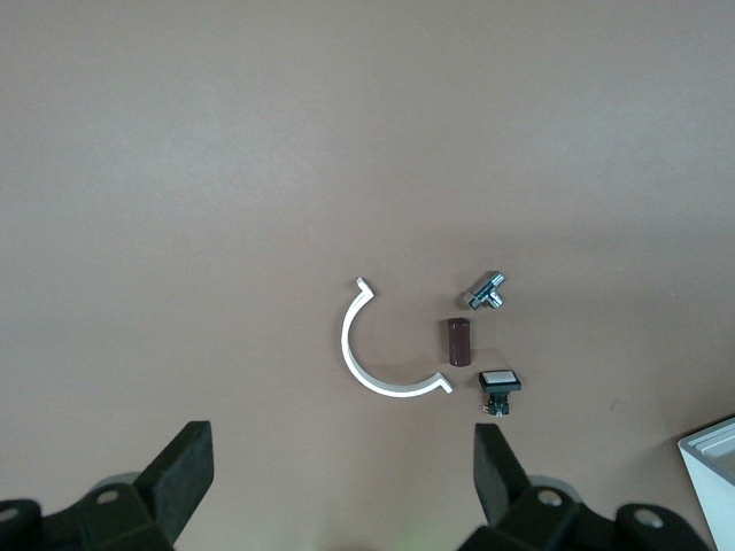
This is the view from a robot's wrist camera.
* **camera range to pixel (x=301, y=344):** 24.3 in
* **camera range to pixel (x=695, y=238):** 23.5 in
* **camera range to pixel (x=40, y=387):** 24.6 in
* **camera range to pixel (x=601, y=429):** 25.5 in
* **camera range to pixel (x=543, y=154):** 22.5 in
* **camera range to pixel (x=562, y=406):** 25.2 in
